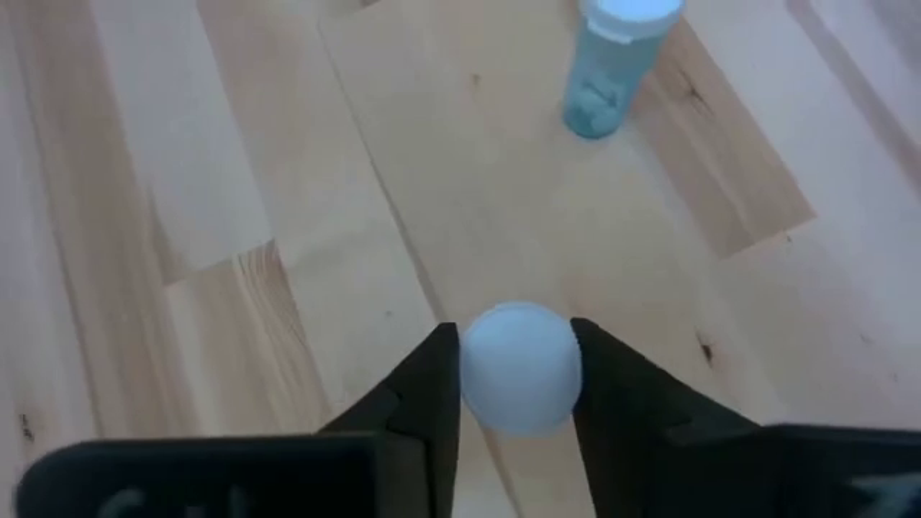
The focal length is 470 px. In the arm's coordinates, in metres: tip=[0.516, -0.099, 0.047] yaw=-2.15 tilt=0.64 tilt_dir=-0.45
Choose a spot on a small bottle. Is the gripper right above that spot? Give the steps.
Small bottle: pixel (625, 23)
Spot straight below the gripper: (507, 344)
Gap right in the image ≈ 0.031 m
Gap up in the image ≈ 0.077 m
Image right, in the arm's axes = (cos(yaw), sin(yaw)) = (cos(-2.15), sin(-2.15)) = (-0.547, -0.837)
Image up, in the arm's axes = (-sin(yaw), cos(yaw)) = (0.837, -0.547)
Move = gap right × image right + gap up × image up = 0.031 × (-0.547, -0.837) + 0.077 × (0.837, -0.547) = (0.047, -0.068) m
Goal = tip + move = (0.516, -0.099) + (0.047, -0.068) = (0.563, -0.167) m
Length of the move = √(0.047² + (-0.068)²) = 0.083 m
Lined up (within 0.02 m)? 0.083 ≥ 0.02, so no
